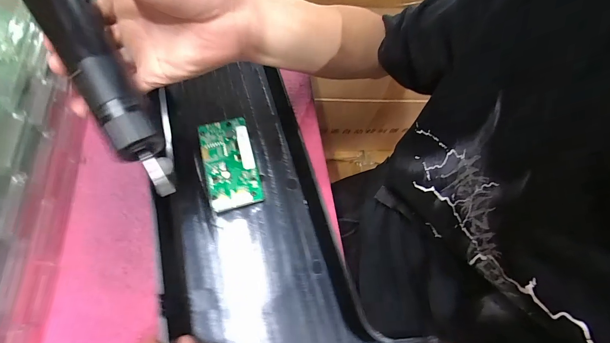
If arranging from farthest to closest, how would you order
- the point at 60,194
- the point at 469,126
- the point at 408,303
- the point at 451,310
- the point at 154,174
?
the point at 408,303, the point at 451,310, the point at 469,126, the point at 60,194, the point at 154,174

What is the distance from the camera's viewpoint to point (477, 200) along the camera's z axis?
0.971ft

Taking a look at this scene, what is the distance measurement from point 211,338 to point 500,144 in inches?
11.71

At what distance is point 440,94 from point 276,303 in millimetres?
259

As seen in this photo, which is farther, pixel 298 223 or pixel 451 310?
pixel 451 310

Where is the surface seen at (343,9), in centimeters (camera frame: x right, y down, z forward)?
(4.0, -16.7, 30.2)

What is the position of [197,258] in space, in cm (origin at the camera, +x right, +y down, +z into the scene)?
(-9.4, 7.6, 25.6)

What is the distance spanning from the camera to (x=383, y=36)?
0.33 metres

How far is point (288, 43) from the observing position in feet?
0.75

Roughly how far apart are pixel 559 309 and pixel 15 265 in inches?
16.01

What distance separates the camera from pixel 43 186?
0.847 feet

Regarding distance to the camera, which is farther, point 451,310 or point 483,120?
point 451,310

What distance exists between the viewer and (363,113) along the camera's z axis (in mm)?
735

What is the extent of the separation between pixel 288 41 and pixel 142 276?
22.9cm

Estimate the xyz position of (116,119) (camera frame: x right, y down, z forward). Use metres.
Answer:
(-0.117, -0.032, 0.183)

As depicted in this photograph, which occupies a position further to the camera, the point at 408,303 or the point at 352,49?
the point at 408,303

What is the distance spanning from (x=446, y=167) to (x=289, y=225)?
204mm

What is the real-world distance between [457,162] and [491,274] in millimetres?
120

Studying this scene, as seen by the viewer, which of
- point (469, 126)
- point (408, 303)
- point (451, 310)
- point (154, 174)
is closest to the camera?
point (154, 174)

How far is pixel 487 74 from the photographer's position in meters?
0.27

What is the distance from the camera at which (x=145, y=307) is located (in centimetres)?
24.0

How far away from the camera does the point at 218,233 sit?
0.27 metres

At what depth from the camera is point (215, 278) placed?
25.1cm
